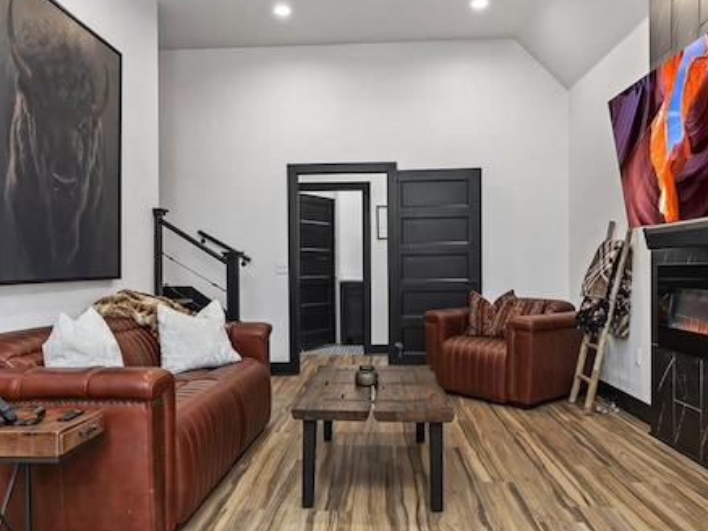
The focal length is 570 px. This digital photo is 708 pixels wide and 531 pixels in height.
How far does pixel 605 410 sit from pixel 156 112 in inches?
171

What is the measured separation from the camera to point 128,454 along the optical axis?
209 centimetres

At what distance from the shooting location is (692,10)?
3.25 metres

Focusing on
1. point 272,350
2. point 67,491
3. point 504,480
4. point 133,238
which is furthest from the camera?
point 272,350

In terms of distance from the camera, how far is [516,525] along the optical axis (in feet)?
7.95

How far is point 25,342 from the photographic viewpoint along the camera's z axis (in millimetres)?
2610

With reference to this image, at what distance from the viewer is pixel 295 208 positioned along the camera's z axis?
5.97 metres

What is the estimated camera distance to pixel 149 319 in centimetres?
363

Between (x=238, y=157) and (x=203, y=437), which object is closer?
(x=203, y=437)

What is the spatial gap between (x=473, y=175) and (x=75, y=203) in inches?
151

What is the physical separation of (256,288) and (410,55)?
2927 millimetres

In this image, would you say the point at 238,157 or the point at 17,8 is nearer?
the point at 17,8

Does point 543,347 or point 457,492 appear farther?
point 543,347

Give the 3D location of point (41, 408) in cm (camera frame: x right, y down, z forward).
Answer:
(-110, 50, 198)

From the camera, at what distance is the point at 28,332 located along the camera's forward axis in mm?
2804

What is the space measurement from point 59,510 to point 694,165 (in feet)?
10.5

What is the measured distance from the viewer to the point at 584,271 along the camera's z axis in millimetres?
5393

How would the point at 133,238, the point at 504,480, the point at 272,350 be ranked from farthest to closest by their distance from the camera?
1. the point at 272,350
2. the point at 133,238
3. the point at 504,480

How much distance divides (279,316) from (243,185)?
4.72ft

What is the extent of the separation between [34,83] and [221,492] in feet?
7.80

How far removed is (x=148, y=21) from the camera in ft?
15.3

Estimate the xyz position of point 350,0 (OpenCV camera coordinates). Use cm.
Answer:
(-3, -231, 500)

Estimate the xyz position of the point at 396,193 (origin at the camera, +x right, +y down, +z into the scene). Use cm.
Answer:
(44, -75, 597)
